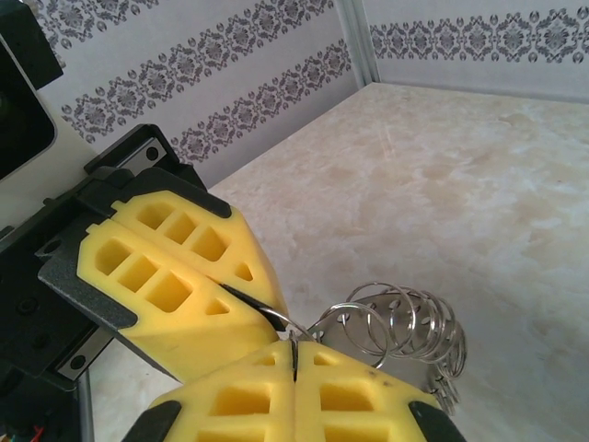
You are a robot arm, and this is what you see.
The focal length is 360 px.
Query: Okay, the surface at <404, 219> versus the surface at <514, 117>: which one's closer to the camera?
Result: Going with the surface at <404, 219>.
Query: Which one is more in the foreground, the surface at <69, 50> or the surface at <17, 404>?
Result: The surface at <17, 404> is closest.
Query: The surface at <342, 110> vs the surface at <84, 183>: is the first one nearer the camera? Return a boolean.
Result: false
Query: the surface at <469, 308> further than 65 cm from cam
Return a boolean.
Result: false
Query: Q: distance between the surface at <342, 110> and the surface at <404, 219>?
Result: approx 39.2 cm
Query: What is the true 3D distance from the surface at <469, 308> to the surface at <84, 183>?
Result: Estimated: 31.4 cm.
